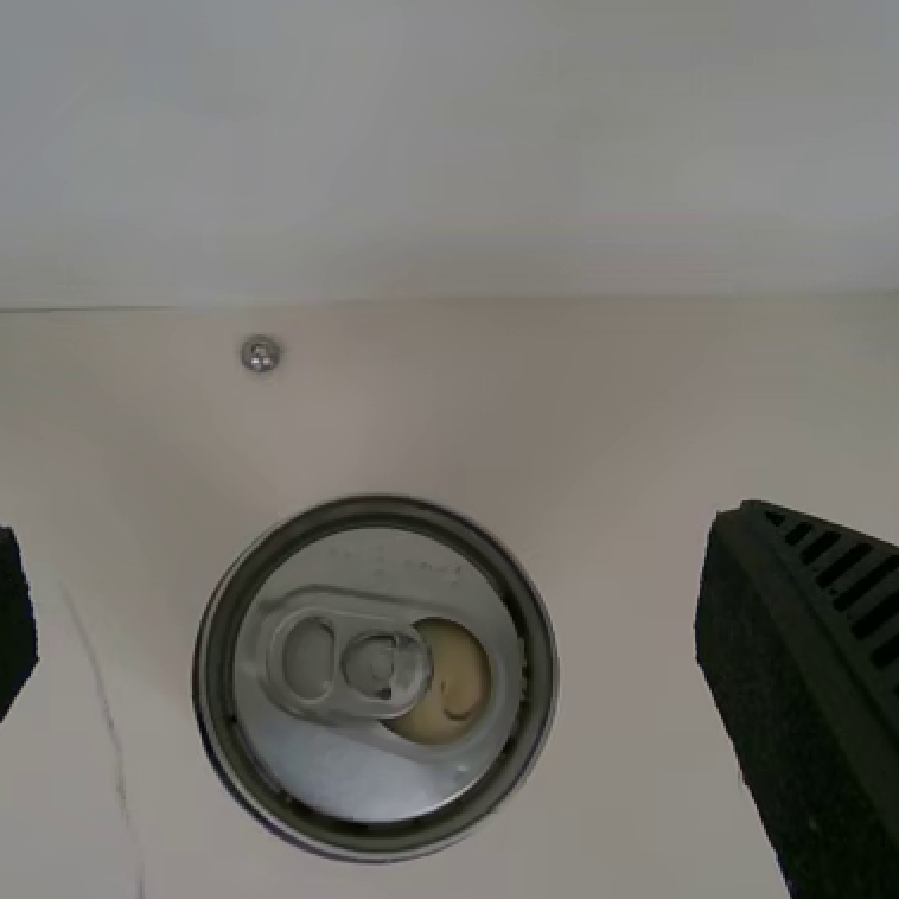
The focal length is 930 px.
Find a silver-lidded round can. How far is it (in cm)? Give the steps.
Pixel: (373, 670)
Endpoints: (244, 807), (503, 548)
Span in pixels = √((503 − 244)² + (807 − 548)²) = 366 px
Physical span ≈ 5.5 cm
Distance = focal length × physical span / span in pixels = 930 × 5.5 / 366 = 14.0 cm
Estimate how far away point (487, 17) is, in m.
0.203
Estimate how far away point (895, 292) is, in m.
0.367
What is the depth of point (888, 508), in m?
0.337
